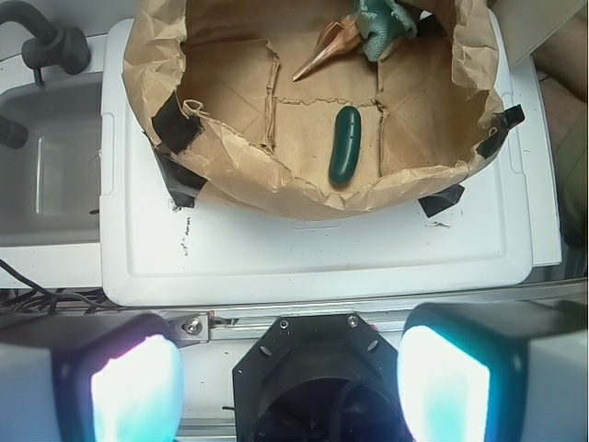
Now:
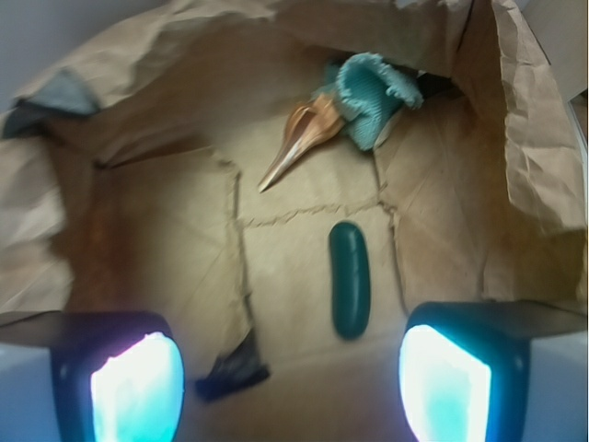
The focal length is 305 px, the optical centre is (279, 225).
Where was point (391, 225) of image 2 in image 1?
[381, 118]
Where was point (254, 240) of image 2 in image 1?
[283, 112]
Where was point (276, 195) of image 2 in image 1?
[303, 86]
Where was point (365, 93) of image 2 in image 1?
[377, 14]
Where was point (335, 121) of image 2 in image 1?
[354, 36]
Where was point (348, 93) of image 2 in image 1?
[366, 8]
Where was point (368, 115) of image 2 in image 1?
[377, 33]
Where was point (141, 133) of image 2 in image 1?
[217, 22]
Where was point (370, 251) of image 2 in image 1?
[363, 135]
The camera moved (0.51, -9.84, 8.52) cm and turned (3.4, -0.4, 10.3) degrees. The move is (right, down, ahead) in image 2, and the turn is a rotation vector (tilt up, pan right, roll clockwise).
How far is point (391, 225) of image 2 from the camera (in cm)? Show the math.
Match in image 1: (381, 118)
Lens distortion: small
With the camera's turn undone = (381, 118) rotated by (-3.4, 0.4, -10.3) degrees = (362, 121)
Shift in y = 121 - 225 = -104 px
Pixels from centre = 121 - 225 = -104 px
Depth = (focal length * move down - pixels from centre * move ahead) / shift = (305 * (-9.84) - (-104) * 8.52) / (-104) = (-3001.2 - (-886.08)) / (-104) = -2115.12 / (-104) = 20.3 cm
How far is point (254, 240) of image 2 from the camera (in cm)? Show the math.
Match in image 1: (283, 112)
Lens distortion: small
With the camera's turn undone = (283, 112) rotated by (-3.4, 0.4, -10.3) degrees = (267, 133)
Shift in y = 133 - 240 = -107 px
Pixels from centre = 133 - 225 = -92 px
Depth = (focal length * move down - pixels from centre * move ahead) / shift = (305 * (-9.84) - (-92) * 8.52) / (-107) = (-3001.2 - (-783.84)) / (-107) = -2217.36 / (-107) = 20.7 cm
